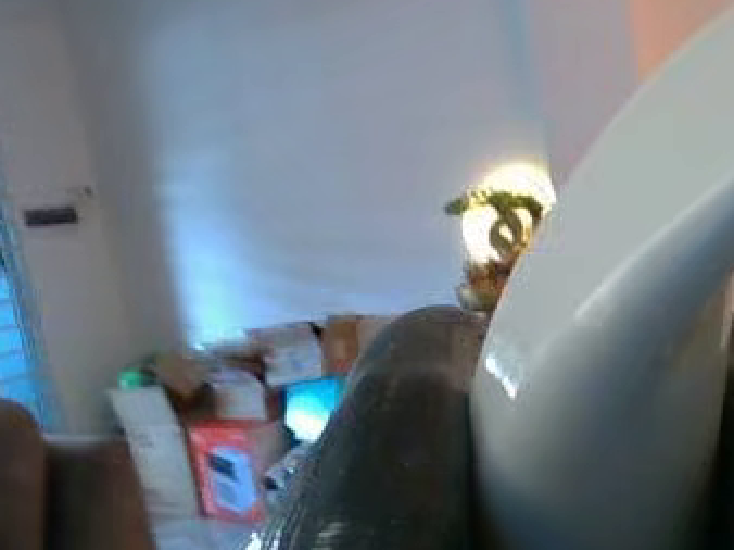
### what depth is the spot at pixel (489, 470) at
In cm, please.
6.4

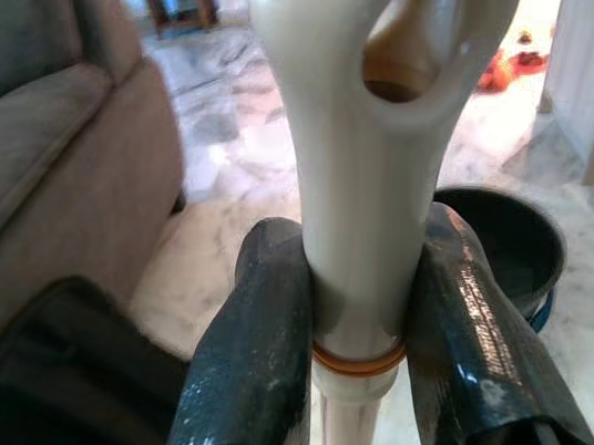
### what depth is the spot at pixel (349, 401) at
In cm, please.
10.8

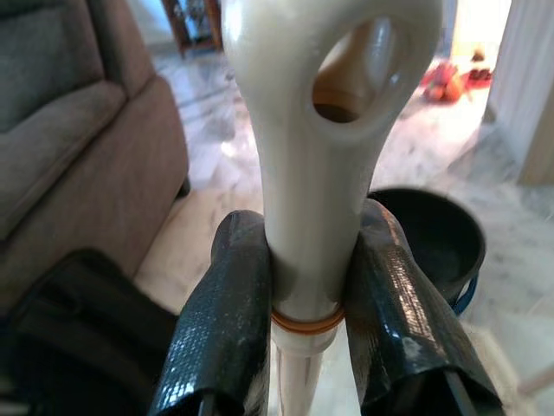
### what depth is the spot at pixel (134, 219) at
In cm, please.
97.2

